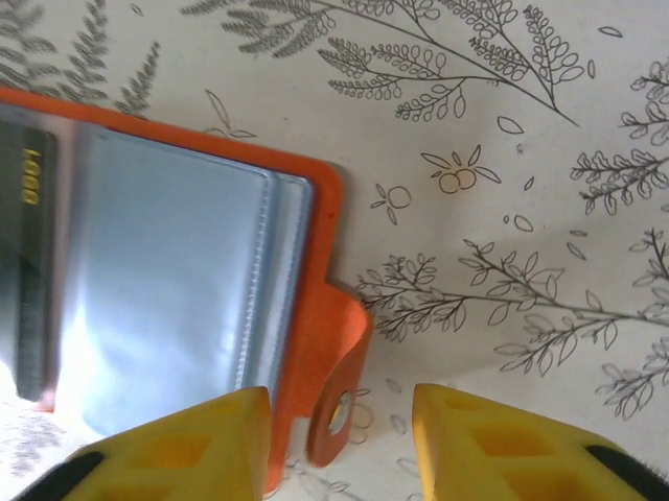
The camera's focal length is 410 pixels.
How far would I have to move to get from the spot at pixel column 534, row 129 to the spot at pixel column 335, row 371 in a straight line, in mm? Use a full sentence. distance from the spot at pixel column 534, row 129 to the spot at pixel column 335, row 371 is roughly 76 millimeters
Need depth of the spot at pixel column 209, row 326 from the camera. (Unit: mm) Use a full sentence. The spot at pixel column 209, row 326 lies at roughly 115 millimeters from the camera.
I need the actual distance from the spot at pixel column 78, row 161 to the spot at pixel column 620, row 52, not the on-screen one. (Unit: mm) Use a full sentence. Measured in 3D, the distance from the spot at pixel column 78, row 161 to the spot at pixel column 620, row 52 is 140 millimeters.
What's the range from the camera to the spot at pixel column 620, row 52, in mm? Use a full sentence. The depth of the spot at pixel column 620, row 52 is 88 millimeters.
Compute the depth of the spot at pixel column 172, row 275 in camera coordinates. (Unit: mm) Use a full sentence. In this image, the depth of the spot at pixel column 172, row 275 is roughly 115 millimeters.
